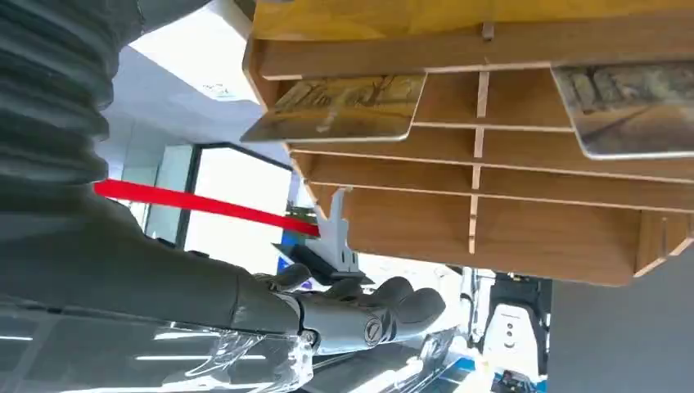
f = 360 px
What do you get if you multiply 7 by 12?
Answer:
Seven times twelve is 84.
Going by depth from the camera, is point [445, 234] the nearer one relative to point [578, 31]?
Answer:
no
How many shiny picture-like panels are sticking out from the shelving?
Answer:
There are two of them.
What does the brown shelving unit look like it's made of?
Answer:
Wood or wood-look board
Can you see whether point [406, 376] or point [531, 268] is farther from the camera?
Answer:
point [406, 376]
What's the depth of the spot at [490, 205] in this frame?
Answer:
26.1 cm
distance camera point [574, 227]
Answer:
24.2 cm
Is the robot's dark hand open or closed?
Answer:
It looks at least partly open, with its fingers extended rather than balled into a fist.
